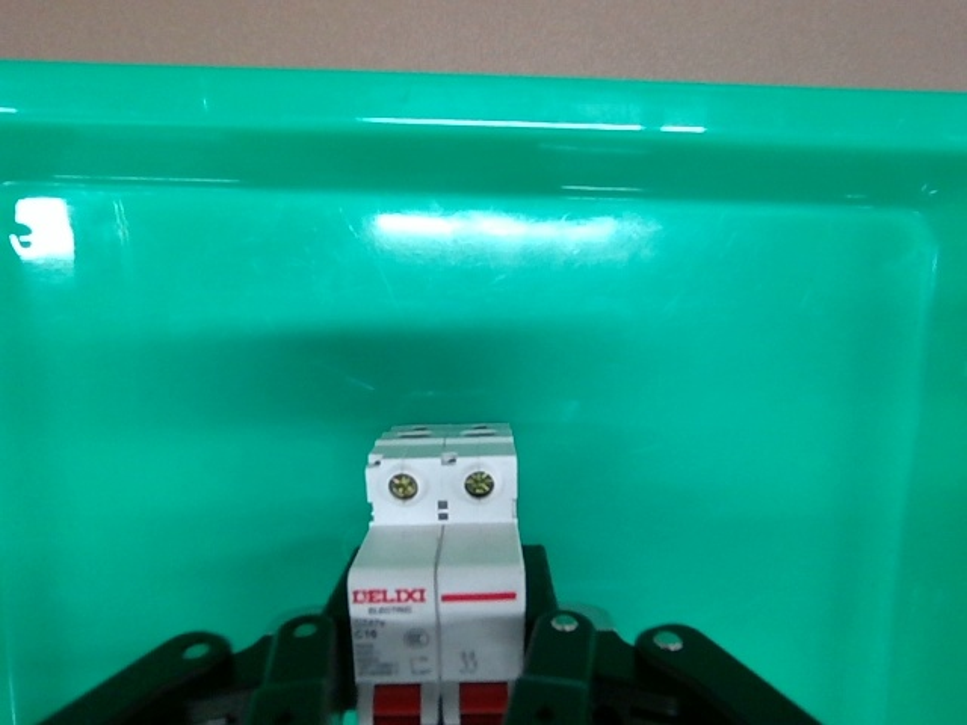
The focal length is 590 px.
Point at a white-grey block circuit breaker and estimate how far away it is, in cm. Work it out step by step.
Position in the image: (438, 592)
Opposite edges: (349, 574), (523, 574)
Apparent size = 523 − 349 = 174 px
Actual size ≈ 3.5 cm
Distance = focal length × actual size / apparent size = 590 × 3.5 / 174 = 11.9 cm
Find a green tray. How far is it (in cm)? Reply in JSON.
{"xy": [700, 286], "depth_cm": 17.4}
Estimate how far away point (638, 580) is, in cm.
18.7
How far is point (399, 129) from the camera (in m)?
0.143
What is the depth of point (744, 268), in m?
0.174
